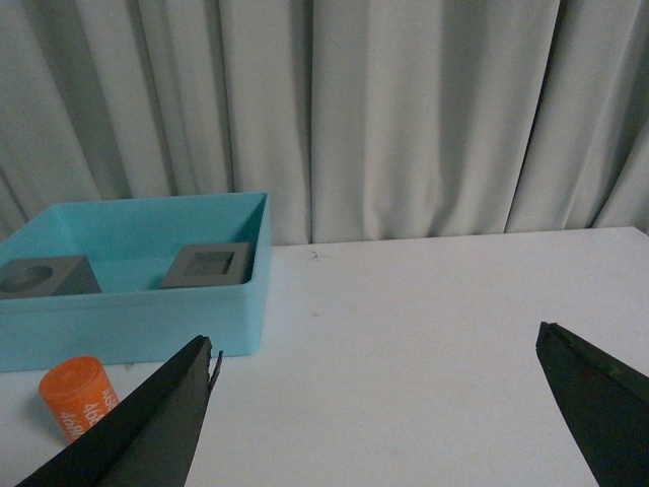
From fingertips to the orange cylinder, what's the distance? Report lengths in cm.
around 31 cm
